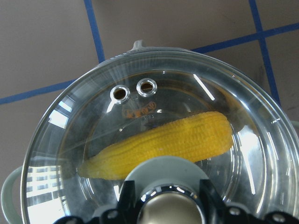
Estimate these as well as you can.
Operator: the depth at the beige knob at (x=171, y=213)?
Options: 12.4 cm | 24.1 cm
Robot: 12.4 cm
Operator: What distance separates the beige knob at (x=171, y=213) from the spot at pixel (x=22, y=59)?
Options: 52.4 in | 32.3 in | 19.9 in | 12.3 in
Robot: 12.3 in
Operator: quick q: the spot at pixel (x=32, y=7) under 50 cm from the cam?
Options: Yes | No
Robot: Yes
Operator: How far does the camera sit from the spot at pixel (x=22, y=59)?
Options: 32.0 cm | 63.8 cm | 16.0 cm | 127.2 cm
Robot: 32.0 cm
